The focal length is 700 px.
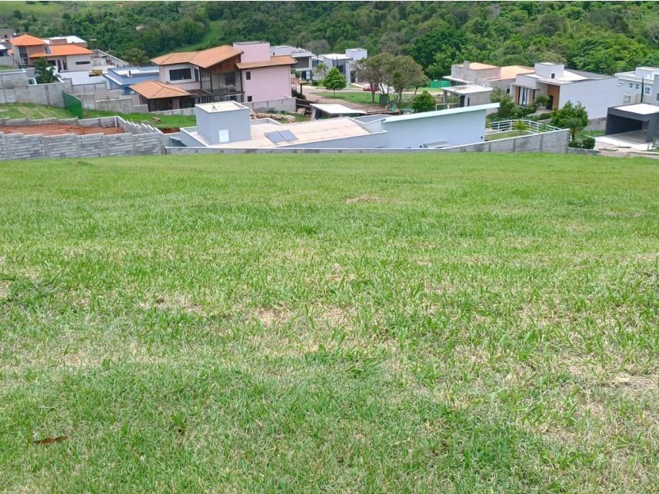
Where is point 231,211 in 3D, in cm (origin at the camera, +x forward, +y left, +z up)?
(935, 132, 48)

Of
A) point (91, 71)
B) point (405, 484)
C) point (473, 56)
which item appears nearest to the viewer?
point (405, 484)

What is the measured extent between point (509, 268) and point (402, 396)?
8.43 ft

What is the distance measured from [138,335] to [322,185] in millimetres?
8648

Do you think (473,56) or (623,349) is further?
(473,56)

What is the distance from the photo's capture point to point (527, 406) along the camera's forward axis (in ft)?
13.0

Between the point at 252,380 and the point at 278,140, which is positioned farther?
the point at 278,140

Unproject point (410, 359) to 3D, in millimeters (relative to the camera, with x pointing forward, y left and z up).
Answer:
(4512, -524, -728)

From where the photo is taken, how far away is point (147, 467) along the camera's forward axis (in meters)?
3.51

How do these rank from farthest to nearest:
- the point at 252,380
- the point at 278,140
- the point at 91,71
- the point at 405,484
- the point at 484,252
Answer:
the point at 91,71
the point at 278,140
the point at 484,252
the point at 252,380
the point at 405,484

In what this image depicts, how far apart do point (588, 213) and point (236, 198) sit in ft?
17.7

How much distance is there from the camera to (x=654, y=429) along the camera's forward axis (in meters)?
3.75

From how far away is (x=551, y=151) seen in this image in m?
32.6

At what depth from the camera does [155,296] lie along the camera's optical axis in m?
5.59

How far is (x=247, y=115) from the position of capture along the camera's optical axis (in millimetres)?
31516

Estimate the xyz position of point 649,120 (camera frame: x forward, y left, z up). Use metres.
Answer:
(44.62, -20.52, 8.14)

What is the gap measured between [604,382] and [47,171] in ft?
50.4

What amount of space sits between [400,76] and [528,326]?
53340 mm

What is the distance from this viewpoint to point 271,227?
329 inches

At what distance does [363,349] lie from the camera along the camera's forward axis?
466 centimetres

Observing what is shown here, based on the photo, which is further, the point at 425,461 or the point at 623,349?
the point at 623,349

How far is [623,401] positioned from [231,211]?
6293 millimetres

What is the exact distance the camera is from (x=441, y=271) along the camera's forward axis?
6.12m
